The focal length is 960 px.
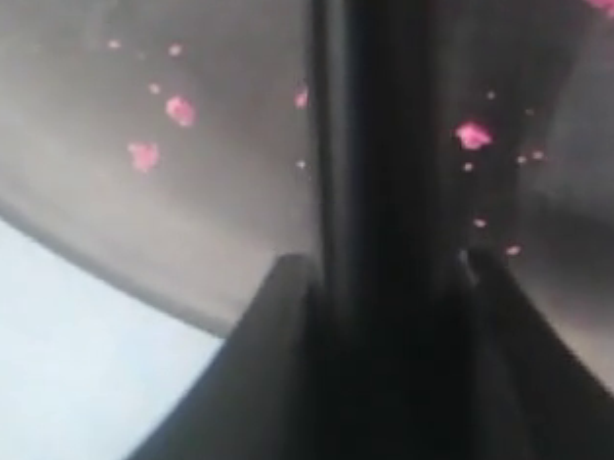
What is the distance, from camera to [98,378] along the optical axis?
0.17 meters

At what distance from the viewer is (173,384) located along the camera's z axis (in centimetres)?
16.9

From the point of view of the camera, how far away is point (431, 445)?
82mm

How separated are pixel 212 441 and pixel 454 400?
0.072 feet

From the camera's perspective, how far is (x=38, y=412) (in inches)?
7.19

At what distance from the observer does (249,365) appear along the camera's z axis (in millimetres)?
96

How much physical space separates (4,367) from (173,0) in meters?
0.09

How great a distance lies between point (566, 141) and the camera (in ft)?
0.40

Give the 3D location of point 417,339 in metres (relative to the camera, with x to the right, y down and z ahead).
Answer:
(0.012, 0.011, 0.103)

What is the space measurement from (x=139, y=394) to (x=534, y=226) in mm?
80

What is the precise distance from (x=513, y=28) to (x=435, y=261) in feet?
0.10

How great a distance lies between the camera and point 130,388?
17.3 cm

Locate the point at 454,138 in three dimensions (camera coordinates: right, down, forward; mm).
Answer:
(19, -12, 123)

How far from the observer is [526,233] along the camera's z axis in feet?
0.42

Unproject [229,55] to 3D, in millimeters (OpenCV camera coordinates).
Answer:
(-10, -23, 125)

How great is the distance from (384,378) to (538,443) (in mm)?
26

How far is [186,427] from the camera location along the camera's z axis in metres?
0.09
